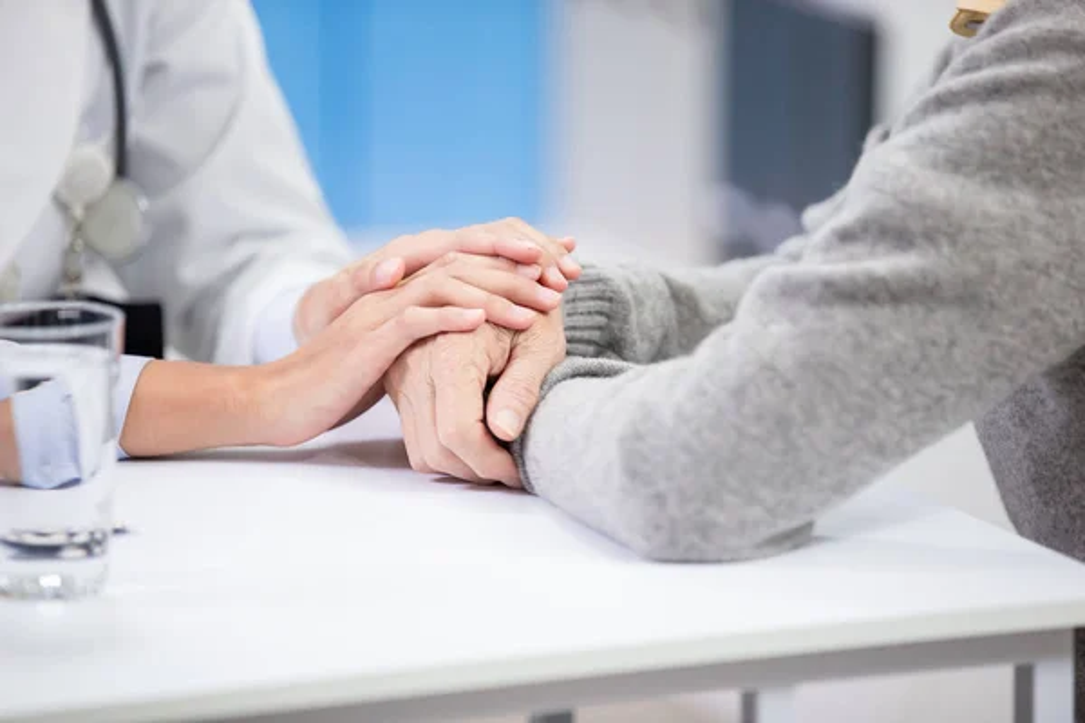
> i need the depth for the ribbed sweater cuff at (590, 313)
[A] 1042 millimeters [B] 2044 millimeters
A
